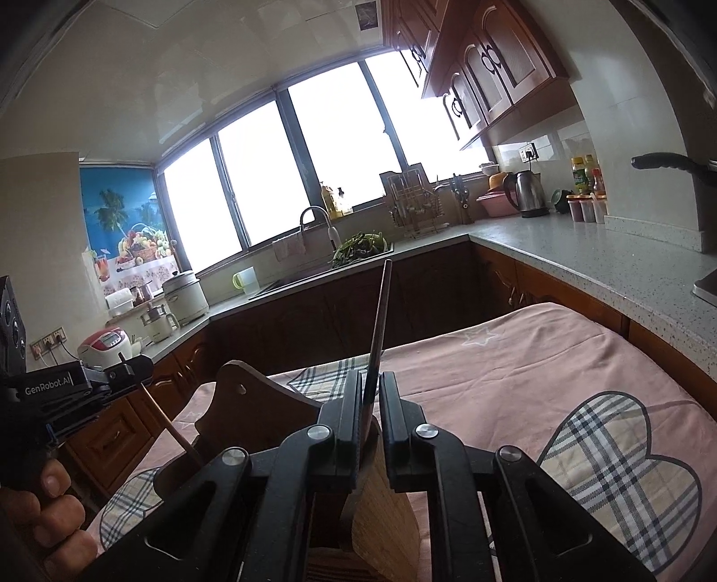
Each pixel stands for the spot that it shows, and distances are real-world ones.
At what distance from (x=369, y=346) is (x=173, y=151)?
243.5cm

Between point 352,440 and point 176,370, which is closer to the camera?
point 352,440

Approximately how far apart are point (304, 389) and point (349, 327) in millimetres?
892

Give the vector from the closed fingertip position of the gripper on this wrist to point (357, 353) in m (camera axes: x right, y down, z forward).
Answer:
(-0.037, 0.202, 1.264)

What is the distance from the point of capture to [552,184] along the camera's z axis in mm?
1039

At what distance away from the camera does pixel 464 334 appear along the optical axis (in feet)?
1.494

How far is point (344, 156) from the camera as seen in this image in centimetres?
178.3

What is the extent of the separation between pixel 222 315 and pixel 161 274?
3.403ft

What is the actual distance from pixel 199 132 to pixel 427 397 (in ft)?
8.580

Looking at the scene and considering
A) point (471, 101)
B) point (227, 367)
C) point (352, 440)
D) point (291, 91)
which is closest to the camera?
point (352, 440)

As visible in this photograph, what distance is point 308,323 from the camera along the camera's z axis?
1358 mm

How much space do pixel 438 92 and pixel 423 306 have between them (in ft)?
4.551

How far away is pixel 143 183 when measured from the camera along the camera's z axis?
65.53 inches

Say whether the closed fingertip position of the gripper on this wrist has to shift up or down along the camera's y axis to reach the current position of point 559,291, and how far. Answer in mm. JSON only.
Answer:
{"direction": "up", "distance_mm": 71}

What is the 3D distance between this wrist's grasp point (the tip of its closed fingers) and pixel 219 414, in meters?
0.103

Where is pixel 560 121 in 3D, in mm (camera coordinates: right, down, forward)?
(852, -809, 758)

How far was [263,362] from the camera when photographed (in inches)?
57.44

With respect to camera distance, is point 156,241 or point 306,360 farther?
point 156,241

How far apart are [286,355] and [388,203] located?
3.346 ft

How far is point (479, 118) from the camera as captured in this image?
102.8cm

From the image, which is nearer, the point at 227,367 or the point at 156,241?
the point at 227,367

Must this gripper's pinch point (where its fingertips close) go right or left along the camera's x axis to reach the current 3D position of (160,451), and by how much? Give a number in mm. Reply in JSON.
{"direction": "left", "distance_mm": 380}

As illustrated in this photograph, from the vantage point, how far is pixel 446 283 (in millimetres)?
1219

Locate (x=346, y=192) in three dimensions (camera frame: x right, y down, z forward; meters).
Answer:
(-0.130, -0.821, 1.852)

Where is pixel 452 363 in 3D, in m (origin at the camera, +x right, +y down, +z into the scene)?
(0.131, 0.084, 0.391)

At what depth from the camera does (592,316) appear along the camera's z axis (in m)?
0.368

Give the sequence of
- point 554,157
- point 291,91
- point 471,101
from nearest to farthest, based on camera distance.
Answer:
point 554,157 → point 471,101 → point 291,91
